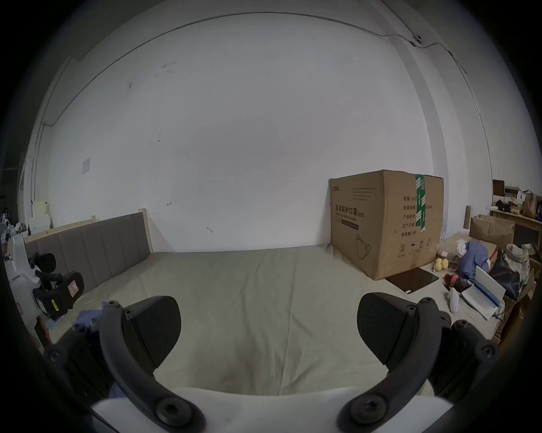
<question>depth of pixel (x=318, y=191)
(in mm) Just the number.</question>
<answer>1141</answer>
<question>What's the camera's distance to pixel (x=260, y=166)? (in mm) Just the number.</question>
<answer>1097</answer>
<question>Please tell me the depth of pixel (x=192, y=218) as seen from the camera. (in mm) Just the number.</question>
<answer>1126</answer>
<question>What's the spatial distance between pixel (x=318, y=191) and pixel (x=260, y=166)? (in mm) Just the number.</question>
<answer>455</answer>
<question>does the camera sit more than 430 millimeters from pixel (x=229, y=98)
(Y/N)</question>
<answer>Y.</answer>
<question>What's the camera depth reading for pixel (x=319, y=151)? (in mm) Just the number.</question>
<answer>1095</answer>
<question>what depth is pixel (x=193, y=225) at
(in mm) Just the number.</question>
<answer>1133</answer>
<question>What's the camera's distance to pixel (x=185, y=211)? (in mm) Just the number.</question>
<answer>1115</answer>
